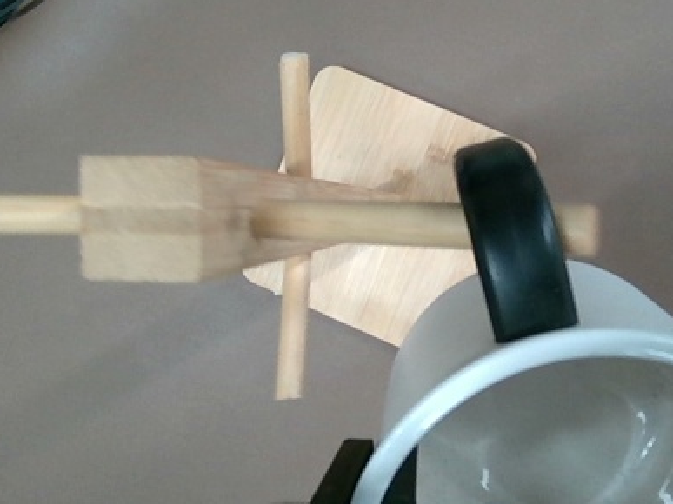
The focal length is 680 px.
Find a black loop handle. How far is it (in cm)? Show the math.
Location: (510, 221)
Edge pixels: (490, 140), (538, 333)
Apparent size = √((538 - 490)² + (333 - 140)²) = 199 px
Physical size ≈ 3.5 cm
Depth = focal length · physical size / apparent size = 680 · 3.5 / 199 = 12.0 cm
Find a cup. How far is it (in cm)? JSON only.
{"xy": [600, 430], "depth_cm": 19.6}
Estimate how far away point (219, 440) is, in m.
0.493
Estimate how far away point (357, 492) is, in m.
0.127
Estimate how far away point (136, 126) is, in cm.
48.8
